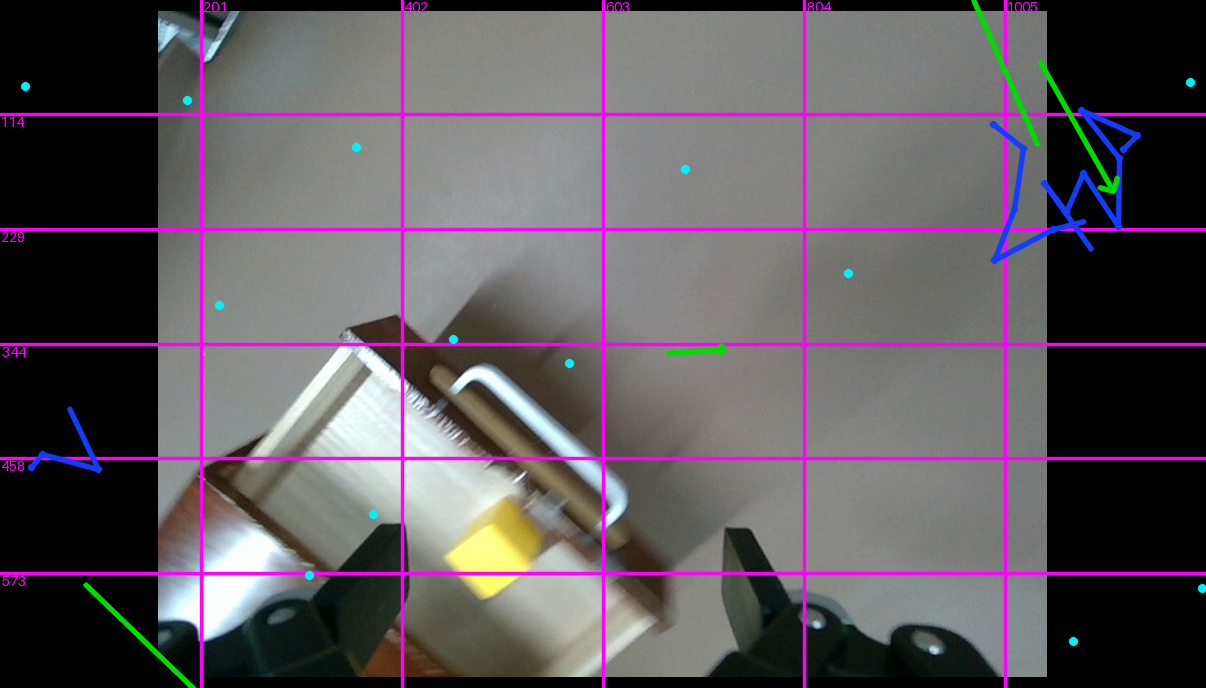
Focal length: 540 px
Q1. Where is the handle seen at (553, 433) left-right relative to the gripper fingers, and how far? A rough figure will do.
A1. Left: 3 centimetres.

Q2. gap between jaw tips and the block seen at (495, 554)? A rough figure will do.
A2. 29 centimetres.

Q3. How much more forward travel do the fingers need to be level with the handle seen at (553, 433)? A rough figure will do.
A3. 25 centimetres.

